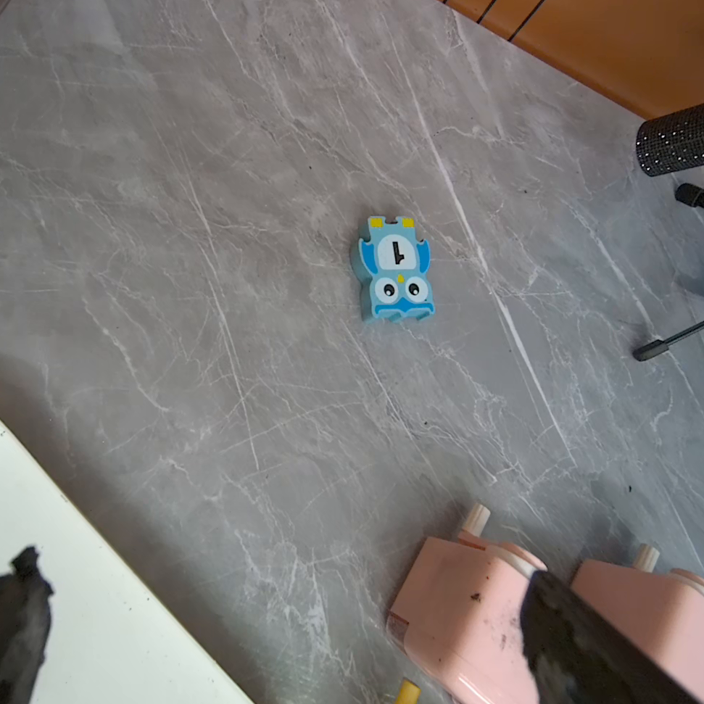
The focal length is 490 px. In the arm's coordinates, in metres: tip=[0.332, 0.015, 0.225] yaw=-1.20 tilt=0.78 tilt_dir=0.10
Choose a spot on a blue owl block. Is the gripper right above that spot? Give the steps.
Blue owl block: pixel (389, 252)
Going straight down, the gripper lands at: (204, 514)
Offset right in the image ≈ 0.119 m
Offset up in the image ≈ 0.161 m
Image right, in the arm's axes = (cos(yaw), sin(yaw)) = (cos(-1.20), sin(-1.20)) = (0.362, -0.932)
Image up, in the arm's axes = (-sin(yaw), cos(yaw)) = (0.932, 0.362)
Move = offset right · image right + offset up · image up = 0.119 · (0.362, -0.932) + 0.161 · (0.932, 0.362) = (0.193, -0.053) m
New position = tip + move = (0.332, 0.015) + (0.193, -0.053) = (0.525, -0.038) m
Distance to move = √(0.193² + (-0.053)²) = 0.200 m
Lined up (within 0.02 m)? 0.200 ≥ 0.02, so no
